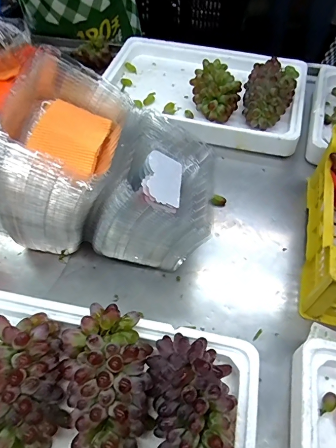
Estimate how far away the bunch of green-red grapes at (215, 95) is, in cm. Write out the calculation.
Opposite edges: (217, 59), (217, 123)
Real size ≈ 14.1 cm
Apparent size = 123 - 59 = 64 px
Focal length ≈ 340 px
Depth = focal length × real size / apparent size = 340 × 14.1 / 64 = 74.9 cm
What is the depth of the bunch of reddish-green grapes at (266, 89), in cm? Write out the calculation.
Opposite edges: (279, 61), (247, 124)
Real size ≈ 15.2 cm
Apparent size = √((279 - 247)² + (124 - 61)²) = 71 px
Depth = focal length × real size / apparent size = 340 × 15.2 / 71 = 72.8 cm
